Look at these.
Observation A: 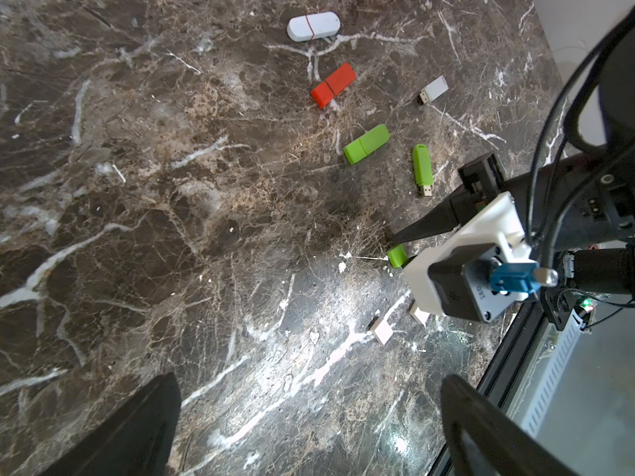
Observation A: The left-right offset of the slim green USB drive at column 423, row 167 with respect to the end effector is 13 centimetres right.
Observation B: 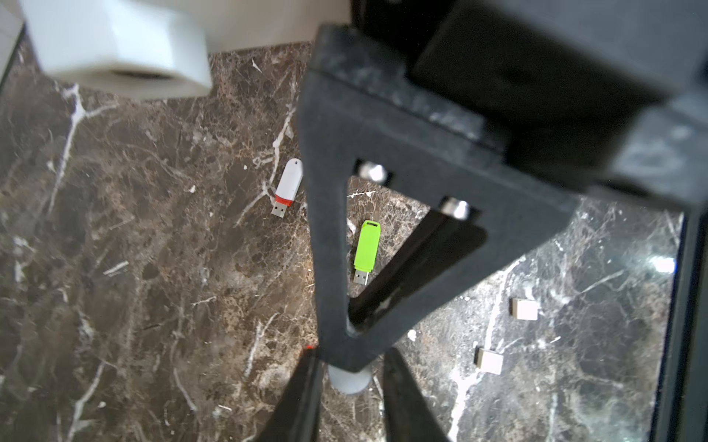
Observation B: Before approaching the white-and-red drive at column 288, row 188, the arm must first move 6 centimetres left and 1 centimetre up.
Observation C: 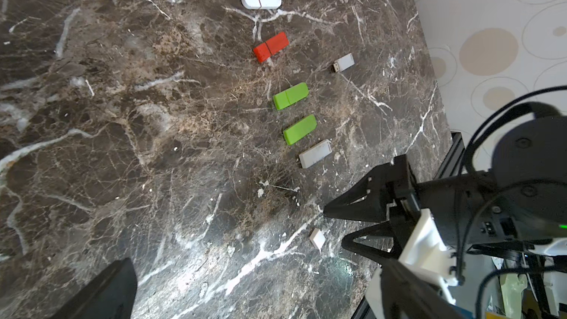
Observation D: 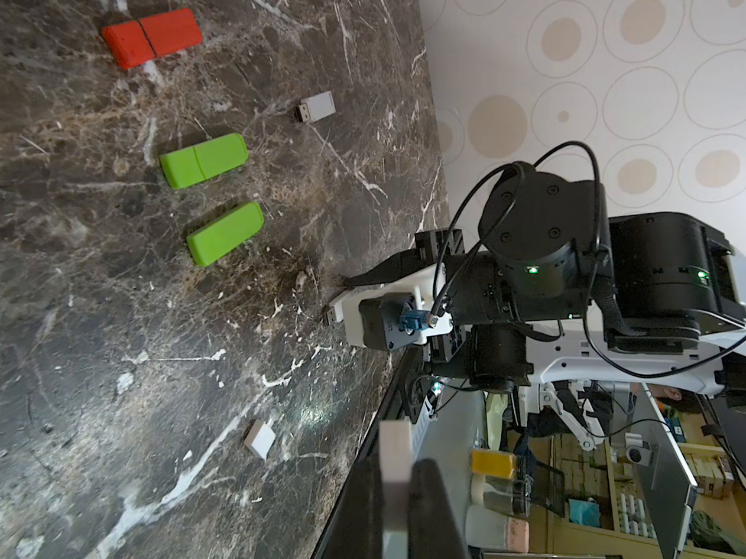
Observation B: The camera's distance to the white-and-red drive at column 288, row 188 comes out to 24 centimetres.
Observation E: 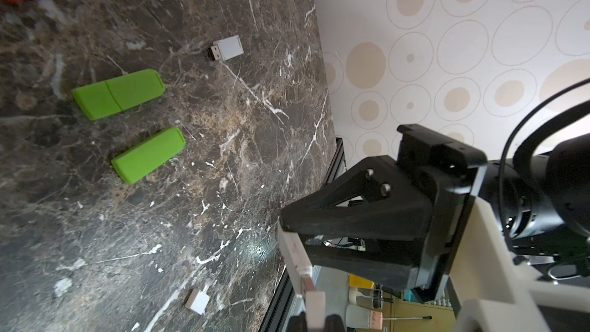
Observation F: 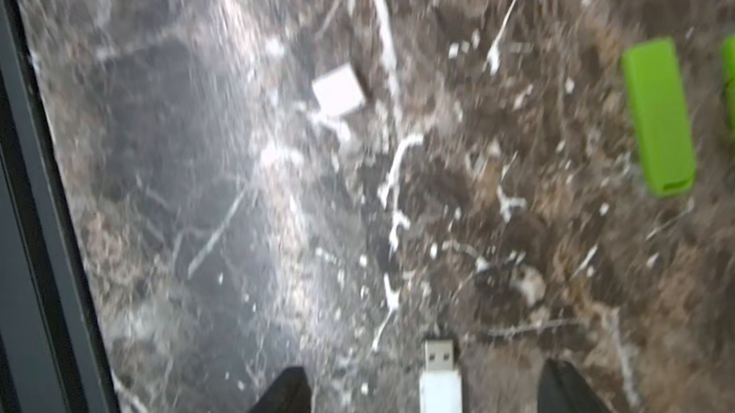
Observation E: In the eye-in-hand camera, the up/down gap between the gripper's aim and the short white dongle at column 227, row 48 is 10 centimetres up.
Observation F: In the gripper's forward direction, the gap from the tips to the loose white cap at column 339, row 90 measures 10 centimetres.
